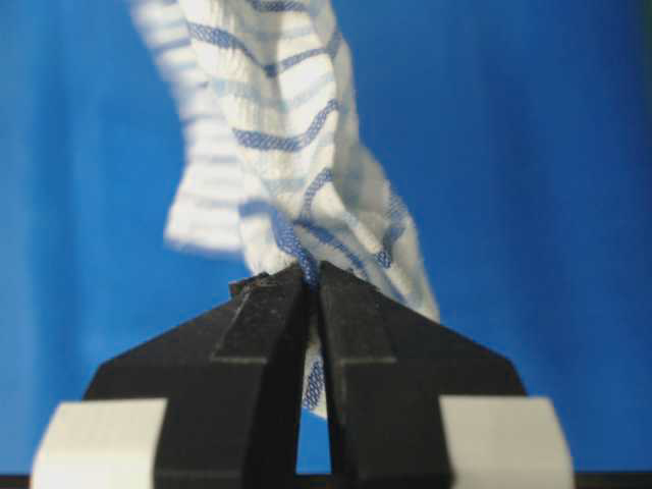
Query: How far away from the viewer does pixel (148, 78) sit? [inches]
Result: 17.1 in
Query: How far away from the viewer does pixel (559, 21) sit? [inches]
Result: 19.7 in
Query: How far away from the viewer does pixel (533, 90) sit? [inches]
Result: 19.2 in
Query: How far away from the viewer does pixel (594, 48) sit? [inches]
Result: 19.7 in
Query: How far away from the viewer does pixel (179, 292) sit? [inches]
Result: 16.5 in
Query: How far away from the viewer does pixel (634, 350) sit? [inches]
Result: 18.4 in
